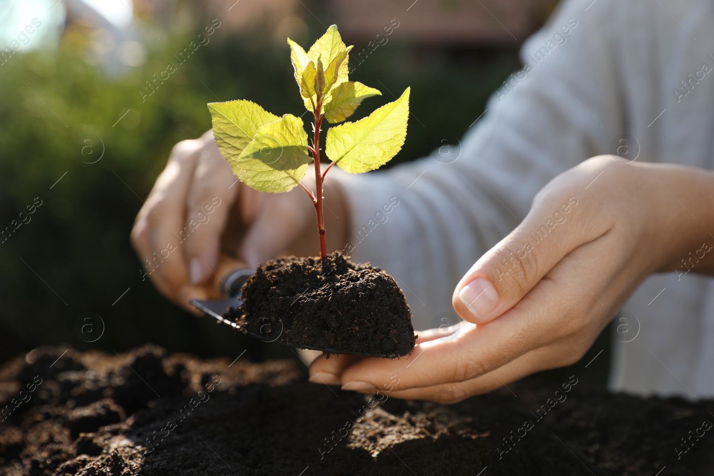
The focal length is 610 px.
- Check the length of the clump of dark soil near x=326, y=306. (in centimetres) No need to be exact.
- About 8 cm.
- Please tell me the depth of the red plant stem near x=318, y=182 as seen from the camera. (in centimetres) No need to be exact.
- Roughly 32 cm from the viewpoint.
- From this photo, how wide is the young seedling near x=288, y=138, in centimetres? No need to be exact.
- It measures about 10 cm.
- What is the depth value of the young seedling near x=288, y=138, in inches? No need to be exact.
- Roughly 12 in.
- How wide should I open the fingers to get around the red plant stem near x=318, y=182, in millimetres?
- I'd say 4 mm.
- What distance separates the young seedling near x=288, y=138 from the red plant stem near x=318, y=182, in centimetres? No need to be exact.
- Looks like 3 cm.
